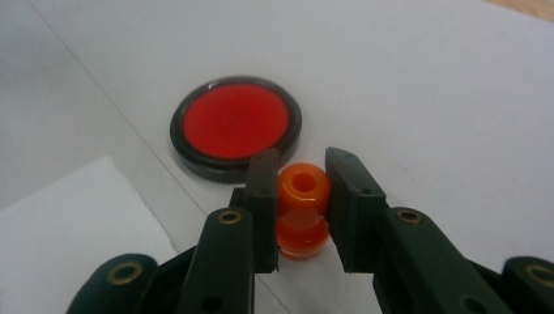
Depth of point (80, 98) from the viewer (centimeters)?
~18.1 centimeters.
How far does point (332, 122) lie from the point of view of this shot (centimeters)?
~16.4 centimeters.
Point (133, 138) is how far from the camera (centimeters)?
~15.9 centimeters.
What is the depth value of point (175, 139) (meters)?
~0.141 meters.
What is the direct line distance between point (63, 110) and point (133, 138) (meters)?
~0.057 meters.
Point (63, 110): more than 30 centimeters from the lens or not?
Nope.
